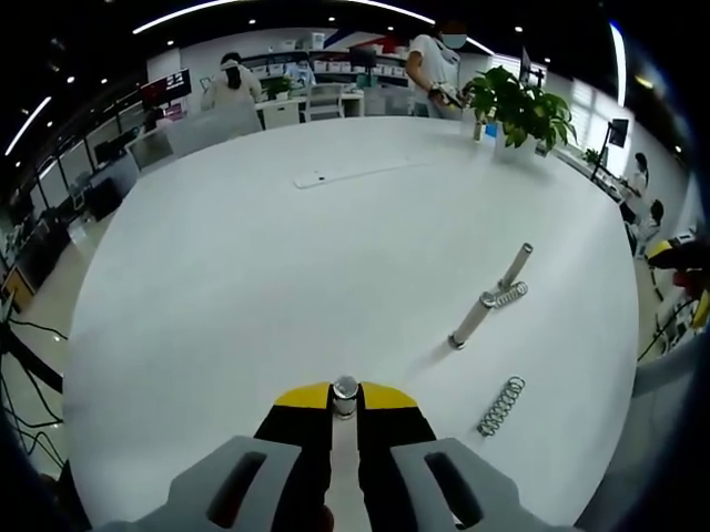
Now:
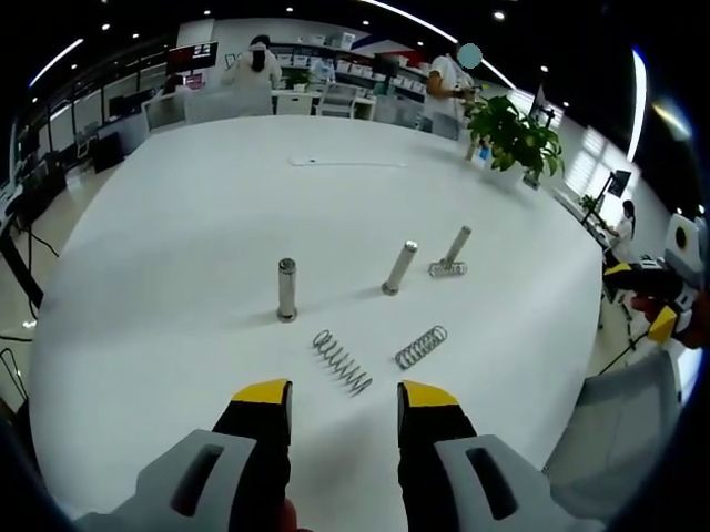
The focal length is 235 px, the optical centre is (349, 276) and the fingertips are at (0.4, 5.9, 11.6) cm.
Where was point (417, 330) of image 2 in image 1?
[494, 389]
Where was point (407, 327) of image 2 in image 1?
[482, 386]
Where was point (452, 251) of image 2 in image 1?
[509, 273]
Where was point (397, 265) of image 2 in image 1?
[468, 319]
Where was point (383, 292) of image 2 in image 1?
[450, 346]
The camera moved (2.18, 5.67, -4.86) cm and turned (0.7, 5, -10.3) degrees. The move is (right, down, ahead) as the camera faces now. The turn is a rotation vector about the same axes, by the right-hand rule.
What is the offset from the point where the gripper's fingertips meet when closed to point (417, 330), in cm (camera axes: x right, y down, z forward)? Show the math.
In image 1: (494, 389)
Lens distortion: too large to triangulate
Estimated depth: about 20.0 cm
Right of the camera: about 6.1 cm
Down from the camera: about 4.8 cm
Offset = (right, down, depth) - fingertips = (6.1, 4.8, 20.0) - (0.4, 5.9, 11.6) = (5.7, -1.1, 8.4) cm
Between the fingers? no
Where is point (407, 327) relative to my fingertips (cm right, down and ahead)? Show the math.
In image 1: (482, 386)
Lens distortion: too large to triangulate
Estimated depth: about 20.1 cm
Right of the camera: about 5.2 cm
Down from the camera: about 4.5 cm
Offset = (right, down, depth) - fingertips = (5.2, 4.5, 20.1) - (0.4, 5.9, 11.6) = (4.8, -1.4, 8.5) cm
Between the fingers? no
